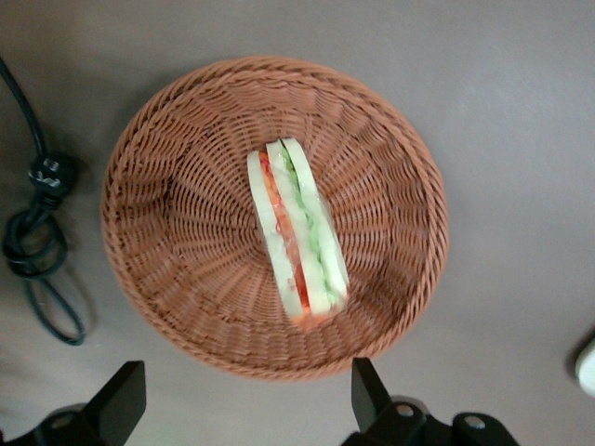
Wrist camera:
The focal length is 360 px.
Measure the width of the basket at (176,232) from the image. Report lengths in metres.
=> 0.286 m.
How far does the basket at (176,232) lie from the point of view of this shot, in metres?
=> 0.354 m.
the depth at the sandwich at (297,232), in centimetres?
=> 25.8 cm.
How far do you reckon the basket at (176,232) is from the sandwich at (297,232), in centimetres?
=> 15.4 cm.
